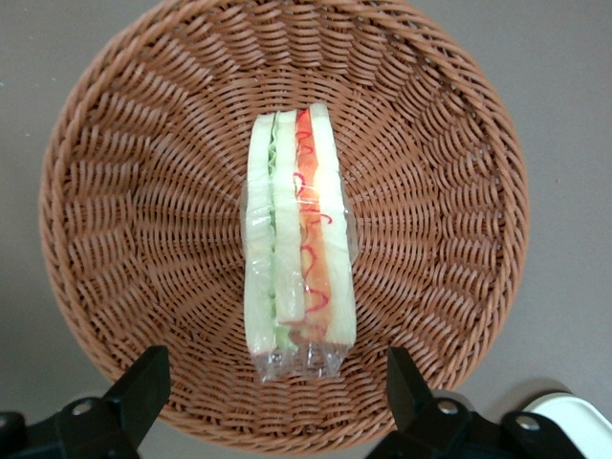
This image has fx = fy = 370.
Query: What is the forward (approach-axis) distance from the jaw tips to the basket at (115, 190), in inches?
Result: around 3.9 inches
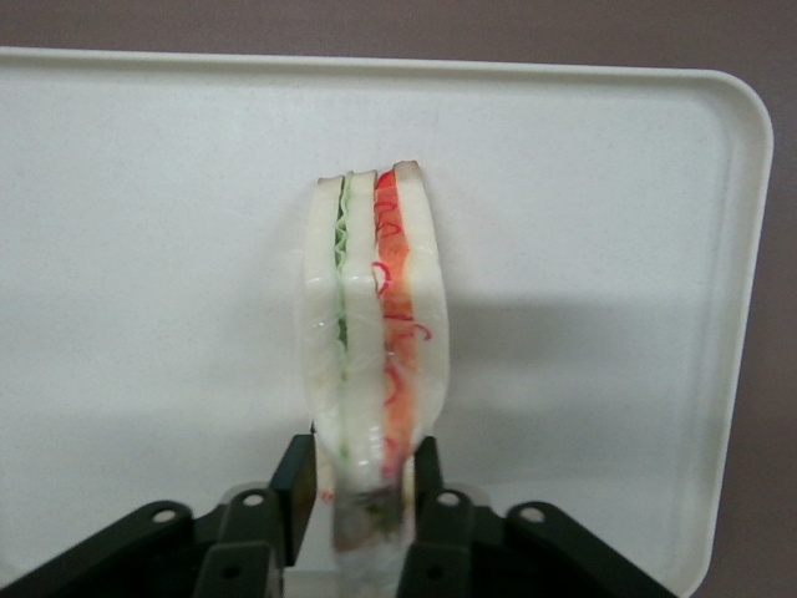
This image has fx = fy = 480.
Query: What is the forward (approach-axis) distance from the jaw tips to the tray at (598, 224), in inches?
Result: around 2.8 inches
